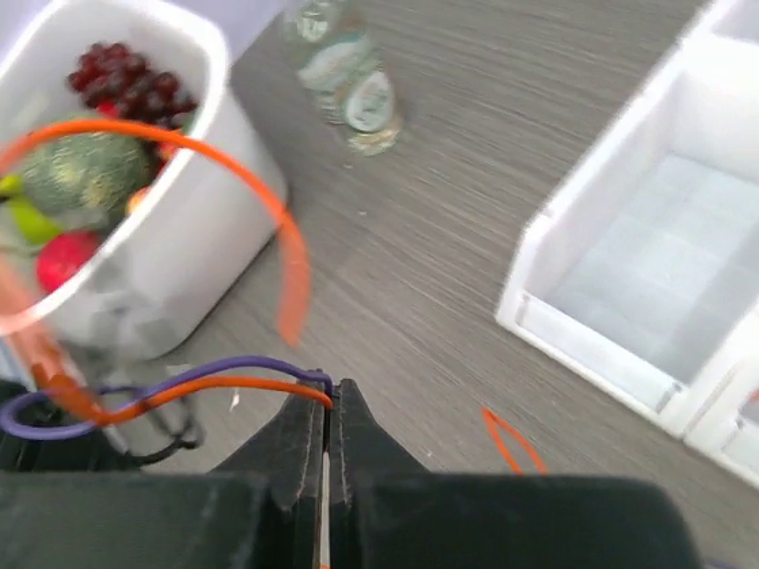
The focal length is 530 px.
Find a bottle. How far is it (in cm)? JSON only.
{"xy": [333, 54], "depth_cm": 38.4}
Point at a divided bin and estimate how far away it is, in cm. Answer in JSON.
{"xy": [638, 285], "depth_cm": 33.4}
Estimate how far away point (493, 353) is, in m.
0.359
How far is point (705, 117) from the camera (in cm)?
31.5
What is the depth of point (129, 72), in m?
0.505
